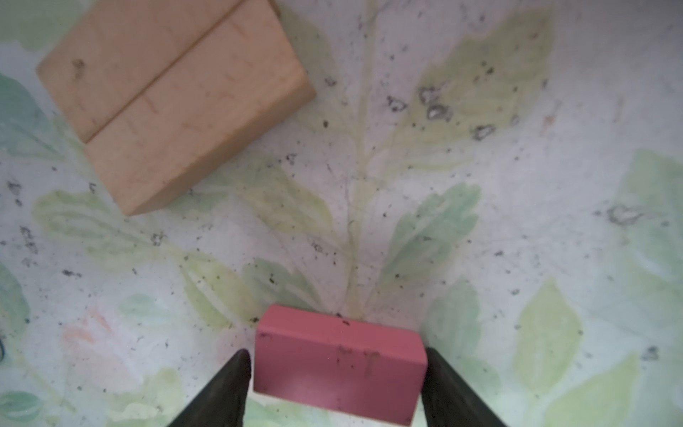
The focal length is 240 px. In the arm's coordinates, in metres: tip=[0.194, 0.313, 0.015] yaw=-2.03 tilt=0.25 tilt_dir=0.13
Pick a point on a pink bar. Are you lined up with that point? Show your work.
Pink bar: at (328, 362)
Going straight down, the gripper lands at: (331, 363)
Error right in the picture ≈ 0.000 m
Error up in the picture ≈ 0.009 m
Picture right, in the arm's axes = (cos(yaw), sin(yaw)) = (cos(-2.03), sin(-2.03)) = (-0.443, -0.896)
Picture up, in the arm's axes = (-sin(yaw), cos(yaw)) = (0.896, -0.443)
Move = error right * picture right + error up * picture up = 0.000 * (-0.443, -0.896) + 0.009 * (0.896, -0.443) = (0.008, -0.004) m
Goal = tip + move = (0.194, 0.313) + (0.008, -0.004) = (0.202, 0.309) m
Length of the move = sqrt(0.008^2 + (-0.004)^2) = 0.009 m
Lined up (within 0.02 m)? 0.009 < 0.02, so yes
